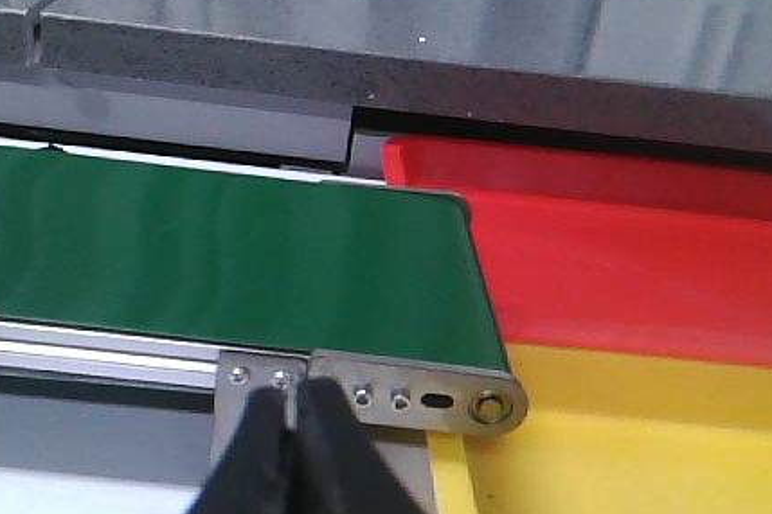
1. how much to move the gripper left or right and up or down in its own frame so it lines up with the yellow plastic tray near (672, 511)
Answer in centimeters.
right: 15.1 cm, then down: 17.0 cm
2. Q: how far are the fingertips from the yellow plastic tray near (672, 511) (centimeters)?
roughly 30.3 cm
